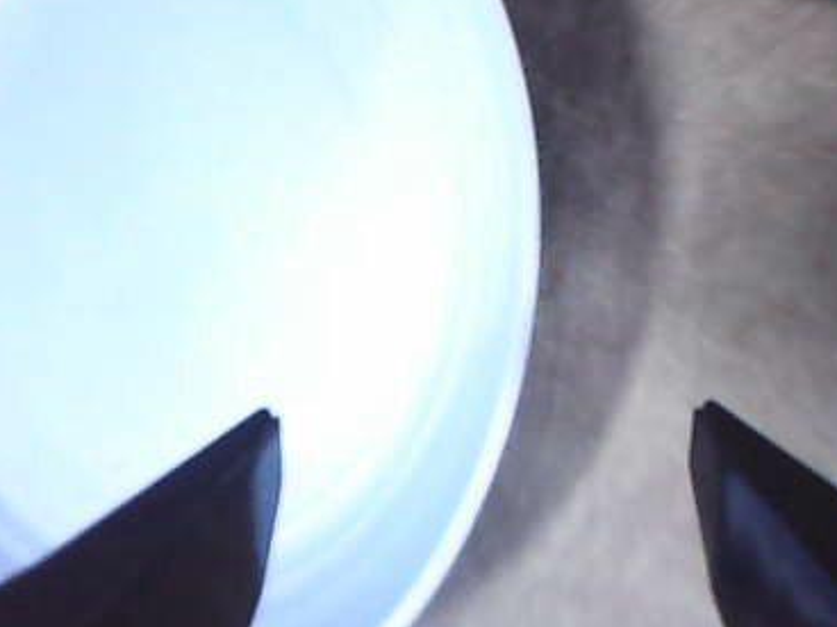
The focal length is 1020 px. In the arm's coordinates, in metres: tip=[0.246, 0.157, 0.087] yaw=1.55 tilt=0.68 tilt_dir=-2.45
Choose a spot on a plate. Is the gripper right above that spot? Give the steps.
Plate: at (144, 151)
Going straight down, the gripper lands at: (643, 407)
Offset right in the picture ≈ -0.108 m
Offset up in the picture ≈ 0.050 m
Picture right, in the arm's axes = (cos(yaw), sin(yaw)) = (cos(1.55), sin(1.55)) = (0.021, 1.000)
Picture up, in the arm's axes = (-sin(yaw), cos(yaw)) = (-1.000, 0.021)
Move = offset right * picture right + offset up * picture up = -0.108 * (0.021, 1.000) + 0.050 * (-1.000, 0.021) = (-0.052, -0.107) m
Target = tip + move = (0.246, 0.157) + (-0.052, -0.107) = (0.194, 0.050) m
Length of the move = sqrt((-0.052)^2 + (-0.107)^2) = 0.119 m
Lined up (within 0.02 m)? 0.119 >= 0.02, so no
